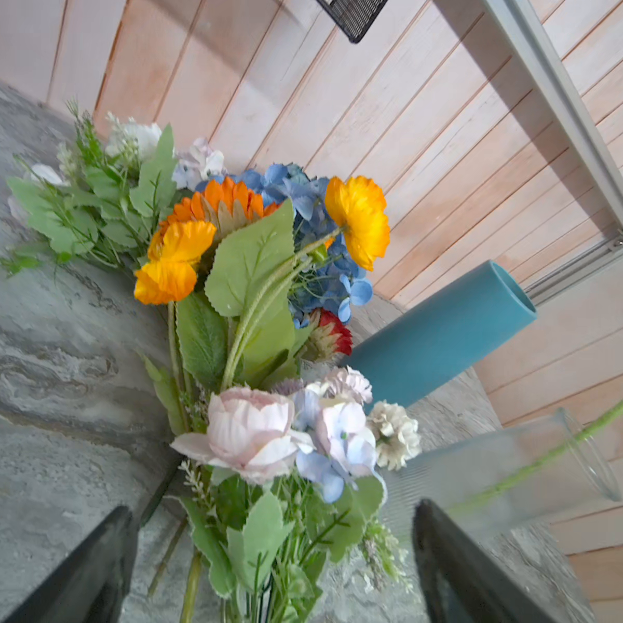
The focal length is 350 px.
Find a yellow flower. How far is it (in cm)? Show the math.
Location: (353, 202)
Edges: (344, 228), (385, 207)
Apparent size = sqrt((385 - 344)**2 + (228 - 207)**2) = 46 px
True size ~ 3.3 cm
Distance from the camera = focal length * true size / apparent size = 350 * 3.3 / 46 = 25.1 cm
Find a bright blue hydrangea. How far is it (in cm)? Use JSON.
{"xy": [336, 286], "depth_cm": 34.5}
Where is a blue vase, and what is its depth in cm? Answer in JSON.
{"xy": [477, 312], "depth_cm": 35.1}
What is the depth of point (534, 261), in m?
0.754
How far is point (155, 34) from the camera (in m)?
0.397
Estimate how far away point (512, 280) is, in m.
0.384
